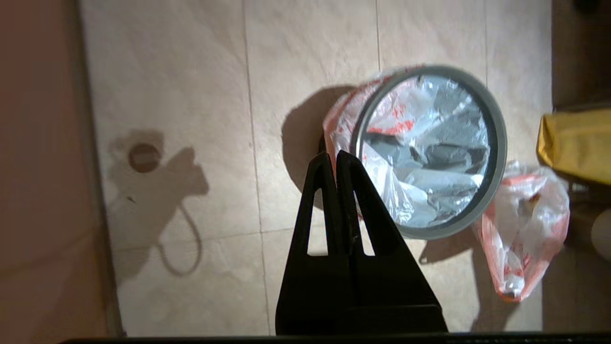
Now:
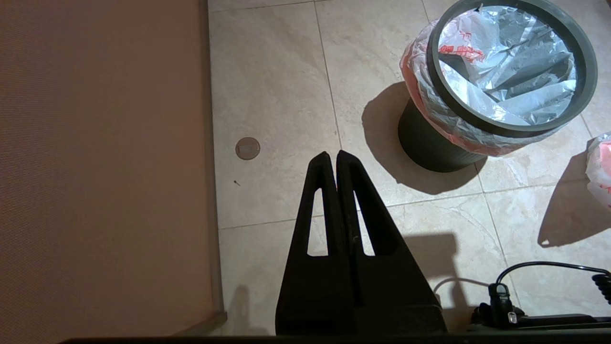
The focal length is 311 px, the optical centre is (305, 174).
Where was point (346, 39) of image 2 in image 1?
[275, 18]
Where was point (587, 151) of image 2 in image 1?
hidden
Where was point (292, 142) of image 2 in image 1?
[200, 153]
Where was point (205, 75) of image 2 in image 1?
[76, 54]
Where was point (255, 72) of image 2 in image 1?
[152, 50]
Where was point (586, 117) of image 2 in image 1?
hidden
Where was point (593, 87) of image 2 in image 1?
[493, 192]
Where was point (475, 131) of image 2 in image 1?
hidden
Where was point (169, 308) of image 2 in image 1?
out of view
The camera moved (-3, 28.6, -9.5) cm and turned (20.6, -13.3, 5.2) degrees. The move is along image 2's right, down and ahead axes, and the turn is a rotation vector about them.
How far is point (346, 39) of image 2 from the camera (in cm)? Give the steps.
Same point in image 1: (275, 18)
Lens distortion: small
Without the rotation = (275, 18) rotated by (-20.6, 13.3, -5.2) degrees = (340, 141)
Shift in y = 141 - 39 = 102 px
Pixels from centre = 141 - 174 = -33 px
Depth = (focal length * move down - pixels from centre * move ahead) / shift = (311 * 28.6 - (-33) * (-9.5)) / 102 = (8894.6 - 313.5) / 102 = 8581.1 / 102 = 84.1 cm
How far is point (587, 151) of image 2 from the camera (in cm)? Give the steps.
Same point in image 1: hidden, so can't triangulate
Depth by eye: about 73.9 cm
